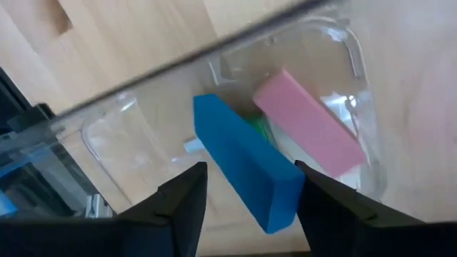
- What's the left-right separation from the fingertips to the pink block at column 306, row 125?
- It comes to 35 mm to the right.
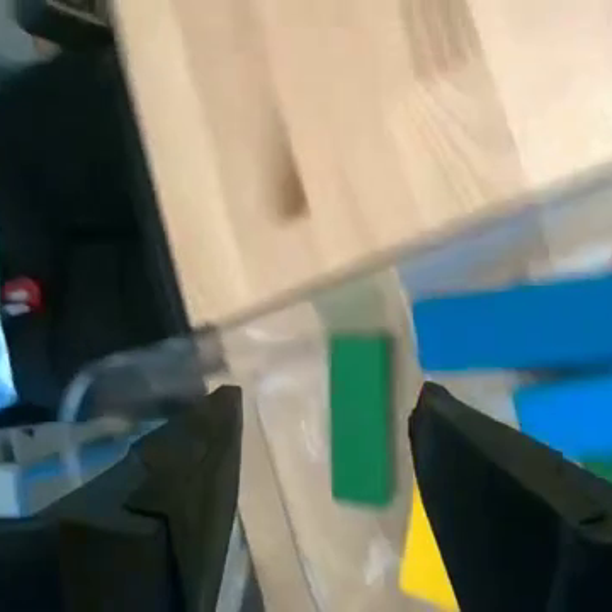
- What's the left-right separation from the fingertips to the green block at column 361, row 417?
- It comes to 25 mm to the right.
